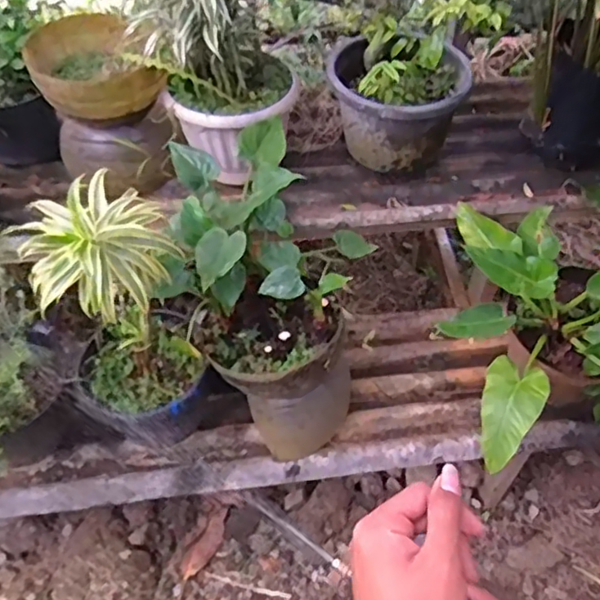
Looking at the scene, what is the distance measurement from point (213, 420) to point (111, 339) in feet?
0.881

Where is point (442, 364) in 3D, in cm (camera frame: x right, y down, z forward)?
(31.7, 14.3, 134.2)

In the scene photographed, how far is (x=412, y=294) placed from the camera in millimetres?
2000

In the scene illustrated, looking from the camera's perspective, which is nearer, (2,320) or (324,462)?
(2,320)

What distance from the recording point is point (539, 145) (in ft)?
4.127

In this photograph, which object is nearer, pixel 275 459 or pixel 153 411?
pixel 153 411

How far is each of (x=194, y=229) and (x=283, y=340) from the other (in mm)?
237

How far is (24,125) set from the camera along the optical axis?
129.3cm

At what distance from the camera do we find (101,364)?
1.178 meters

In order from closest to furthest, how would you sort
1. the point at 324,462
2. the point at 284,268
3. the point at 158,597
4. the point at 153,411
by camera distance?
the point at 284,268 → the point at 153,411 → the point at 324,462 → the point at 158,597

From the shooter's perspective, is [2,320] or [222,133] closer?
[2,320]

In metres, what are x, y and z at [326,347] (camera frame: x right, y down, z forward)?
(0.046, 0.078, 1.037)

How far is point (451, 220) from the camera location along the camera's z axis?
1.208m

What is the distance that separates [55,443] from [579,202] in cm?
114.6

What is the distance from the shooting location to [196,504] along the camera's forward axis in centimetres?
154.1

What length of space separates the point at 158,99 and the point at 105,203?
1.422 feet

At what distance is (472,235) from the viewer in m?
1.143

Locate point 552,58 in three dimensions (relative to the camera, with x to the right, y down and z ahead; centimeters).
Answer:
(48.3, -46.4, 112.2)

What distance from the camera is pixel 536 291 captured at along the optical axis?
100.2cm

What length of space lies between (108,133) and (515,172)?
83.2 centimetres

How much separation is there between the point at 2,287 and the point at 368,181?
0.700 meters

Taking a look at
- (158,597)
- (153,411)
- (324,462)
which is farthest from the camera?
(158,597)

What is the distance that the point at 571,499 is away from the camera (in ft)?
4.947
